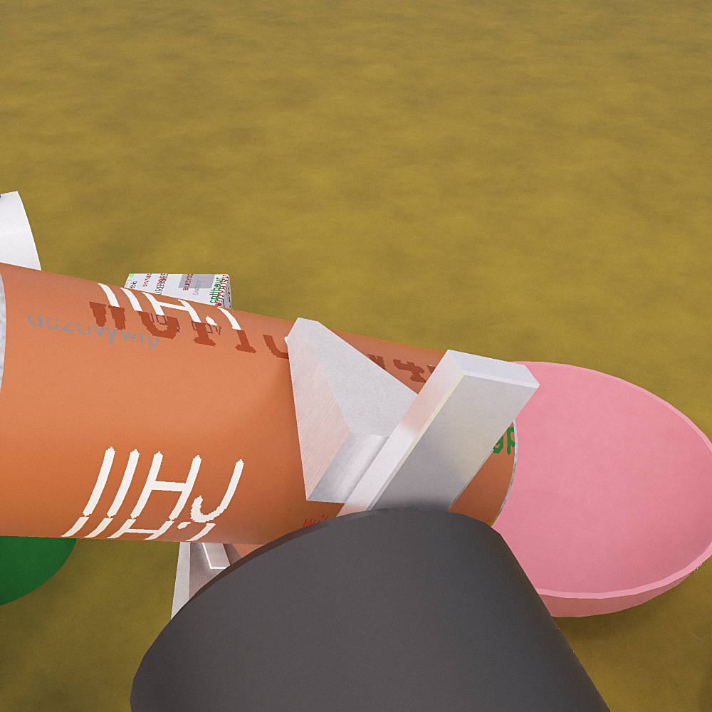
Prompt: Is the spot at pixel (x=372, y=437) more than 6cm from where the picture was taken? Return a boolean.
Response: true

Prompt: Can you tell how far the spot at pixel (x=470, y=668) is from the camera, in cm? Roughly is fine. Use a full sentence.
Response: The depth of the spot at pixel (x=470, y=668) is 13cm.

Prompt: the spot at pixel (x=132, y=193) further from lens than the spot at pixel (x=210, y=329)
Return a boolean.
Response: true

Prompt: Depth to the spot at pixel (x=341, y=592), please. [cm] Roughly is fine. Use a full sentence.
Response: The scene depth at the spot at pixel (x=341, y=592) is 13cm.

